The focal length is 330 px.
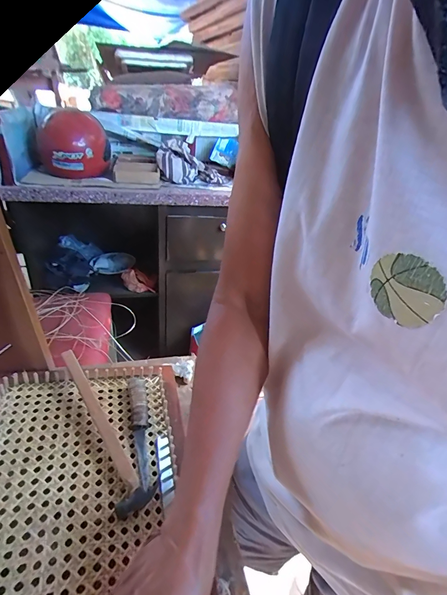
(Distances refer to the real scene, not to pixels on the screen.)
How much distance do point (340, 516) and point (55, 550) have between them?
318mm

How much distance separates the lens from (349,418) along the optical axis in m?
0.240

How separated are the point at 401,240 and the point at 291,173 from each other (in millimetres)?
89

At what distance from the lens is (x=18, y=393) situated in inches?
20.07

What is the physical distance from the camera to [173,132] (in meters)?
1.569

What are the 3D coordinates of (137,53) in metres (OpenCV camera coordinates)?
(-0.525, -1.486, 1.979)

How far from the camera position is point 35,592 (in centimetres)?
33.2

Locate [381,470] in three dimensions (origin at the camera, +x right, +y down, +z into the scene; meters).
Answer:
(0.108, 0.118, 0.222)

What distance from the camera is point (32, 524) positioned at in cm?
37.6

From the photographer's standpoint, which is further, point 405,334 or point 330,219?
point 330,219

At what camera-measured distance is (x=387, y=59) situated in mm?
148

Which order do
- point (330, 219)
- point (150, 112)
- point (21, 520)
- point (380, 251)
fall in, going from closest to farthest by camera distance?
point (380, 251) < point (330, 219) < point (21, 520) < point (150, 112)

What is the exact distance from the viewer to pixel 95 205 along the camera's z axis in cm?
114.5

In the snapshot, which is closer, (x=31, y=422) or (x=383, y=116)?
(x=383, y=116)

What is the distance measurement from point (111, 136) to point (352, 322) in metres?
1.566

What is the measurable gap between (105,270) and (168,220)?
47.0 centimetres

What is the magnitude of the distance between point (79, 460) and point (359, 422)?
38.7 centimetres

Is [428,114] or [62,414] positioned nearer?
[428,114]

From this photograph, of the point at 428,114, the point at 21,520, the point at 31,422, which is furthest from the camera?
the point at 31,422

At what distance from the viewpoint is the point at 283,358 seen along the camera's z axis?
1.058 feet

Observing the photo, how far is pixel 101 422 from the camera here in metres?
0.489

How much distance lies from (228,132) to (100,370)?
1.418 meters

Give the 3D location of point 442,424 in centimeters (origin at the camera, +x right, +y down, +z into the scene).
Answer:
(13.1, 7.6, 19.5)
